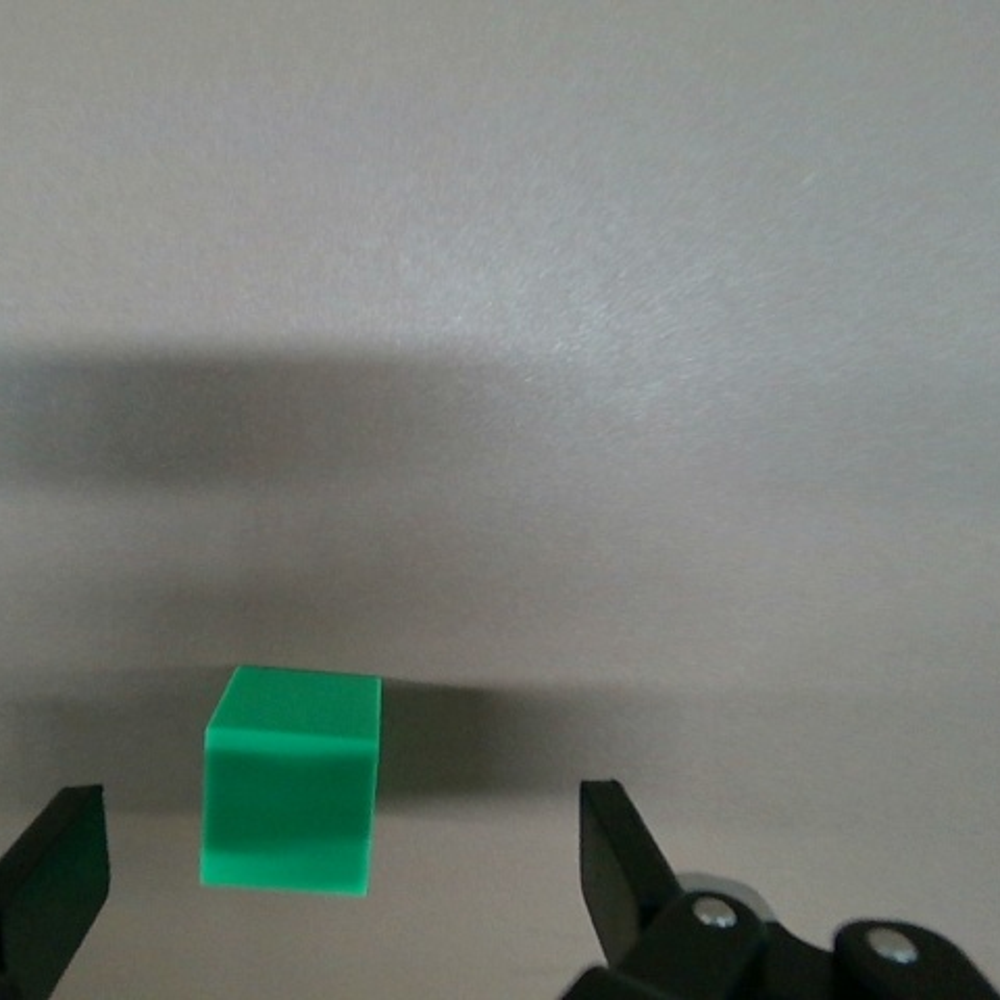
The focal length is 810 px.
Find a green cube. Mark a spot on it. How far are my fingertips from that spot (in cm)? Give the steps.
Where the fingertips would meet: pixel (343, 796), depth ≈ 16.4 cm
Green cube: pixel (292, 780), depth ≈ 15.9 cm
Ahead = object depth - fingertip depth = 15.9 - 16.4 = -0.5 cm
Right of the fingertips ≈ -1.0 cm
Down from the fingertips ≈ -0.5 cm
Straight-line distance = √(ahead² + right² + down²) = √((-0.5)² + (-1.0)² + (-0.5)²) = 1.2 cm
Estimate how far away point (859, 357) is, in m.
0.175
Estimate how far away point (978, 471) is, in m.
0.180
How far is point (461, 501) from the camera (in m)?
0.180
